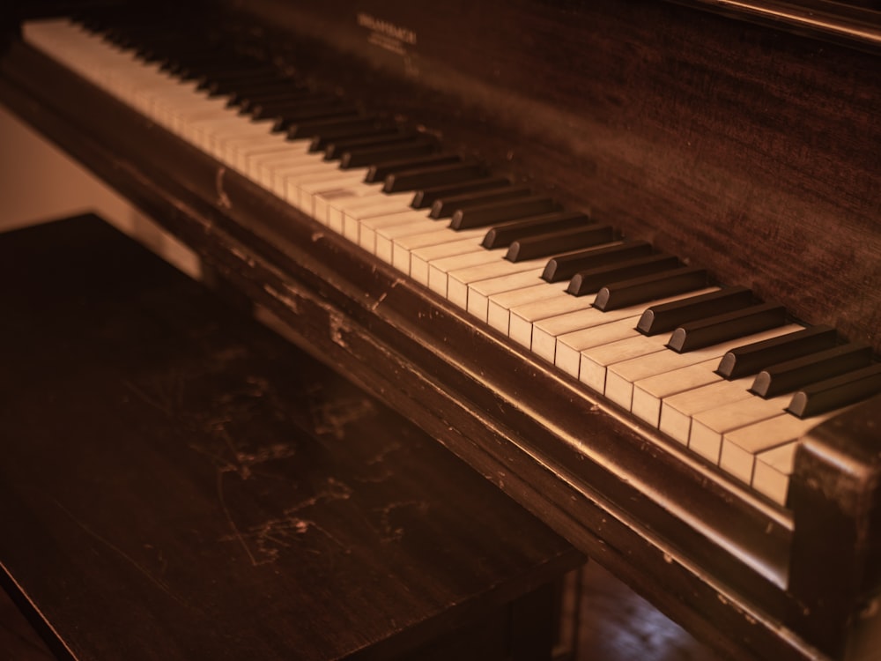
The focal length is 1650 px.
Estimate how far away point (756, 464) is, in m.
0.837
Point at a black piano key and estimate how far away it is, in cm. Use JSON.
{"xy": [810, 369], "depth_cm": 90.4}
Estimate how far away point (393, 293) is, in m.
1.085
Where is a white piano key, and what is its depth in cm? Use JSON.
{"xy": [672, 363], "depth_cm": 92.3}
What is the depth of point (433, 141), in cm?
127.6
